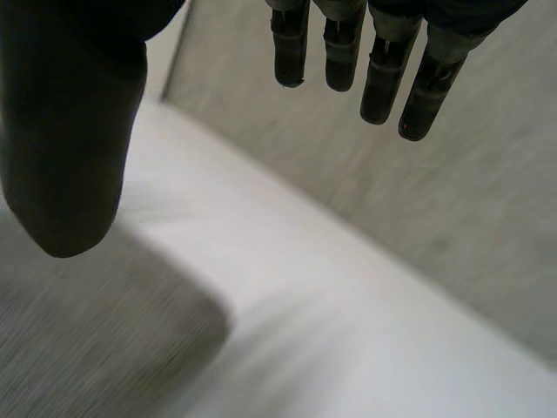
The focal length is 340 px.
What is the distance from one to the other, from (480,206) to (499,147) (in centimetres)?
9.9

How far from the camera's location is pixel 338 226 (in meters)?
0.677

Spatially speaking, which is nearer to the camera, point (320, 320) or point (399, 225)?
point (320, 320)

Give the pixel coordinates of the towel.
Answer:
[97,340]

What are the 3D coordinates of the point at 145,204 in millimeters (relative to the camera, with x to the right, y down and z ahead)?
(-178, -3, 471)

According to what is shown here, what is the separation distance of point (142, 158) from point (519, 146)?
0.608 m

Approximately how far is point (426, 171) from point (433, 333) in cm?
27.3

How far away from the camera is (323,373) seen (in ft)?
1.146

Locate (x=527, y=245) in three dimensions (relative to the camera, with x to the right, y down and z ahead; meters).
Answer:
(0.398, 0.061, 0.535)

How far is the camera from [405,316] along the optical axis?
1.623 ft

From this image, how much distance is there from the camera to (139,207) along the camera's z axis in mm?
458

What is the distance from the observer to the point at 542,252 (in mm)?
525

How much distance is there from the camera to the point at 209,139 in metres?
0.818

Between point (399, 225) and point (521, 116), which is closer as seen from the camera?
point (521, 116)

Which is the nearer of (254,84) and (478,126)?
(478,126)

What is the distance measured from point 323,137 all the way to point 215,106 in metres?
0.308

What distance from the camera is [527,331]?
546 millimetres

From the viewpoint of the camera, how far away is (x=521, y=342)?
0.552 meters
